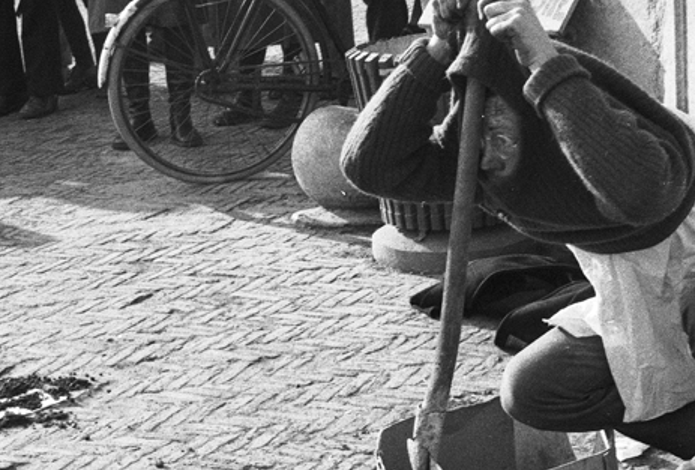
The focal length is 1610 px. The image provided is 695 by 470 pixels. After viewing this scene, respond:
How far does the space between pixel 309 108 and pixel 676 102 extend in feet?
8.33

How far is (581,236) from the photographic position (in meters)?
3.76

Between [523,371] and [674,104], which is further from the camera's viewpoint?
[674,104]

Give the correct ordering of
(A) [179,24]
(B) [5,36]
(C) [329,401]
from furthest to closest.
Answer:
1. (B) [5,36]
2. (A) [179,24]
3. (C) [329,401]

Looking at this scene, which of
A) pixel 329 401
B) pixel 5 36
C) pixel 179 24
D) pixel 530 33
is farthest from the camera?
pixel 5 36

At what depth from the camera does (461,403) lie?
5234mm

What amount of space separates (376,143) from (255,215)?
3.87m

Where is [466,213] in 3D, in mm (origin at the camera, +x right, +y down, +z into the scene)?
(271, -48, 3677)

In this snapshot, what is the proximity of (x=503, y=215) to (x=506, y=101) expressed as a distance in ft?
1.16

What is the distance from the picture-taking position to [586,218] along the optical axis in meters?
3.69

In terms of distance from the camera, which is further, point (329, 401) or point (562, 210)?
point (329, 401)

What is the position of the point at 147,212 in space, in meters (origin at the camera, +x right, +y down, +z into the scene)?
(-0.98, -0.11, 7.97)

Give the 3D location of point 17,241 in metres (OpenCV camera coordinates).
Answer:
(-1.56, 0.03, 7.68)

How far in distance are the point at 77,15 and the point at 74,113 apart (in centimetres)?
63

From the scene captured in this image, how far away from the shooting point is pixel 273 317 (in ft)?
20.7

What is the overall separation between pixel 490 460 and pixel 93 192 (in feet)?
14.8

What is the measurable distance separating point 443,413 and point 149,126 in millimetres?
4546

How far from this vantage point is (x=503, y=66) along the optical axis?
3.65 metres

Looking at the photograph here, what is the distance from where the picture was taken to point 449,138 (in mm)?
3881

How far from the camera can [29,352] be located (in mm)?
6103

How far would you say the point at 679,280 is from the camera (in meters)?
3.83

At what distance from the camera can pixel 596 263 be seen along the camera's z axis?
3.86 meters
